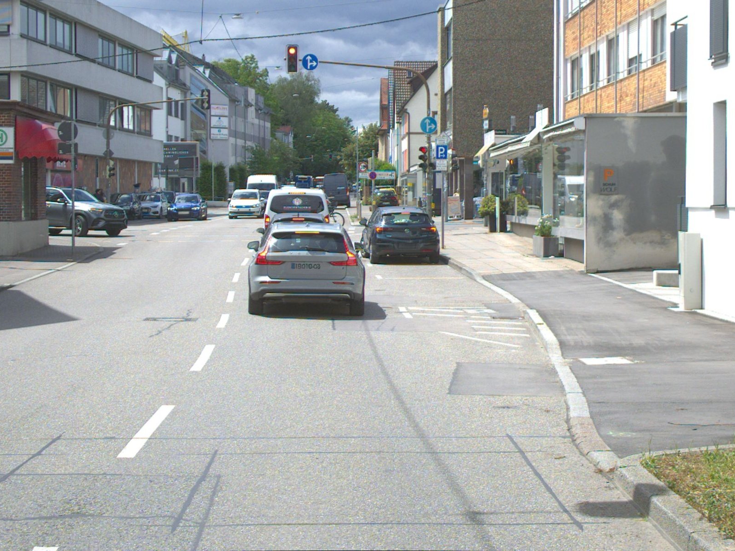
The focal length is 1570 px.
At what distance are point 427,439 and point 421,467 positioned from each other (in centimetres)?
129

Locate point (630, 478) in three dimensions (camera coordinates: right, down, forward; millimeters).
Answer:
(1532, 1177, 9201)

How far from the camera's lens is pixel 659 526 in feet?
26.7

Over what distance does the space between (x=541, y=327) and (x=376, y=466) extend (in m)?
13.6

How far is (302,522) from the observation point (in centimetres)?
845

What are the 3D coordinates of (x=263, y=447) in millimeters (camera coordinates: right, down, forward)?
(-740, 1221, 11204)

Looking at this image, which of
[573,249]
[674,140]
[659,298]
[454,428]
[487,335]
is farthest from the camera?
[573,249]

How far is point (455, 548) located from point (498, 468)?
2.40 metres

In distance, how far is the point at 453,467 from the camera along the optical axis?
10.2m

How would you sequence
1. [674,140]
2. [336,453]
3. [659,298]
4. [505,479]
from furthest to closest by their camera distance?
[674,140], [659,298], [336,453], [505,479]

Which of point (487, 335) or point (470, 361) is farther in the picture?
point (487, 335)

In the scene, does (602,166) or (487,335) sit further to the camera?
(602,166)

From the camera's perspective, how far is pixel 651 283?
31.2 m

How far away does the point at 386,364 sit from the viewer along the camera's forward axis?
1745cm

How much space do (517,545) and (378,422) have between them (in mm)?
4695

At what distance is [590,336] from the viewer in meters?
20.4

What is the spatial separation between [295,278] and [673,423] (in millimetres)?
12463

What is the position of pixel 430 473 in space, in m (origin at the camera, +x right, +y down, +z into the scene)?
(0.40, 1.24, 9.95)

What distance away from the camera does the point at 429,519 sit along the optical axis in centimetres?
841

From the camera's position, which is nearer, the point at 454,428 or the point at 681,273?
the point at 454,428

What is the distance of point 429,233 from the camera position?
132 feet

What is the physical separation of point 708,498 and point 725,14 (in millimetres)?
16733

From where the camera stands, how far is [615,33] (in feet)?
155
